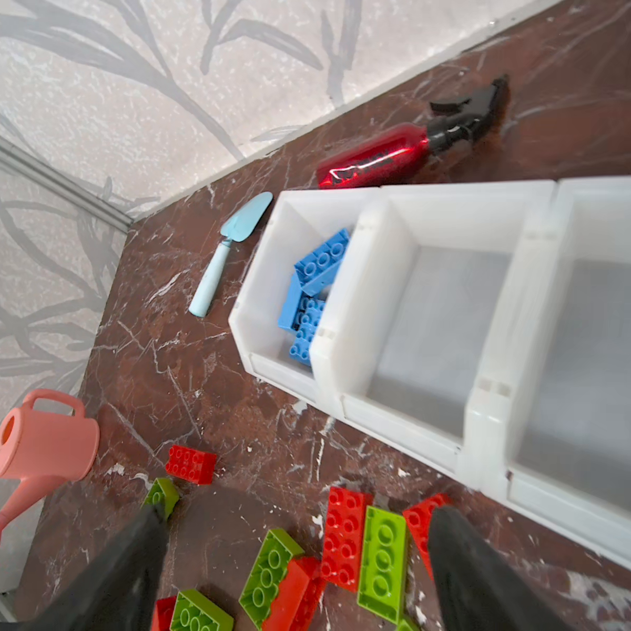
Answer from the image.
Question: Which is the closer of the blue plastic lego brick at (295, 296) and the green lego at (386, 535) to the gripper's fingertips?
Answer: The green lego

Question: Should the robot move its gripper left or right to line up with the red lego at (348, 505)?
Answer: Right

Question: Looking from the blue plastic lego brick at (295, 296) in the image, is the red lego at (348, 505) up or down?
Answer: Down

